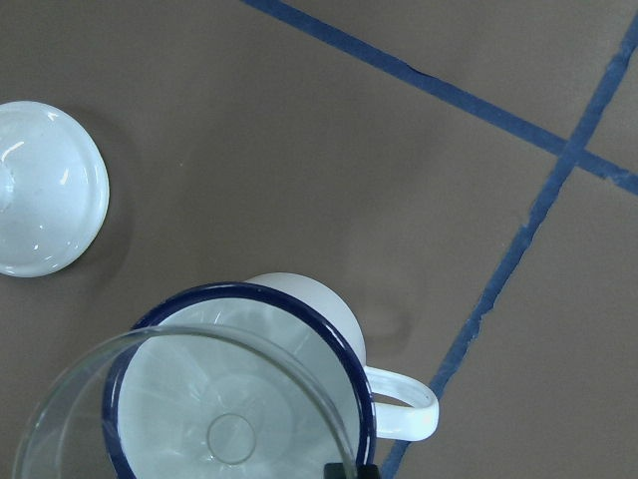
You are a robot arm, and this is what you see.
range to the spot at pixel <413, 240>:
26.6 centimetres
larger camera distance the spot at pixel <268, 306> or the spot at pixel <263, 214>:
the spot at pixel <263, 214>
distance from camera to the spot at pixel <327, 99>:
26.9 centimetres
